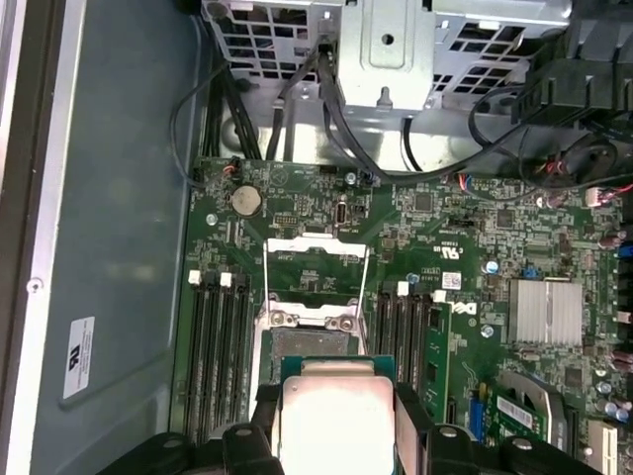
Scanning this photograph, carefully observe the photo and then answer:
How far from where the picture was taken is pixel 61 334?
145mm

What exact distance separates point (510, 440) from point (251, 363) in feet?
0.61

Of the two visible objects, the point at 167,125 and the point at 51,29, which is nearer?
the point at 51,29

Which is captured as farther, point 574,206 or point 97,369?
point 574,206

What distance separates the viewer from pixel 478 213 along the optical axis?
0.27 meters

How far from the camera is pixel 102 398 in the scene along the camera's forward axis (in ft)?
0.58

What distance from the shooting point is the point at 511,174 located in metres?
0.29

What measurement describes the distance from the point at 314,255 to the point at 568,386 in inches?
7.70

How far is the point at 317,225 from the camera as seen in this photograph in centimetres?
27.3

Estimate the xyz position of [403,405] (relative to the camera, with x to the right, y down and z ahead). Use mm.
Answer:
(30, 56, 134)

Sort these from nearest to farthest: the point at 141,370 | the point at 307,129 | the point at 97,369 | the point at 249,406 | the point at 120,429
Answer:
1. the point at 97,369
2. the point at 120,429
3. the point at 141,370
4. the point at 249,406
5. the point at 307,129

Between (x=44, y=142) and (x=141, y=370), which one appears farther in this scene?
(x=141, y=370)

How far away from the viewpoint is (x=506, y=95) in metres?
0.29

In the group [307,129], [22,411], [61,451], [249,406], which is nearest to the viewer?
[22,411]

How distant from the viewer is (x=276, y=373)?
10.27 inches

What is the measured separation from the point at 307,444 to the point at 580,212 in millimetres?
250

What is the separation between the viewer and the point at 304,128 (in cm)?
29.2

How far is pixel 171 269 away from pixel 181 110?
0.334ft

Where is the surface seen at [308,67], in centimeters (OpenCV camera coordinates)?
(-0.4, -11.6, 26.1)

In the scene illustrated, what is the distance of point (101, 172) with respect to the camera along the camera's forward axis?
163 mm

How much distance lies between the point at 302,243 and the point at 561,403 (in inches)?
6.30

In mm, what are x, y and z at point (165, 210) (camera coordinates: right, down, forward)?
(-90, -19, 238)

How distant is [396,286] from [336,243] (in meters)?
0.06
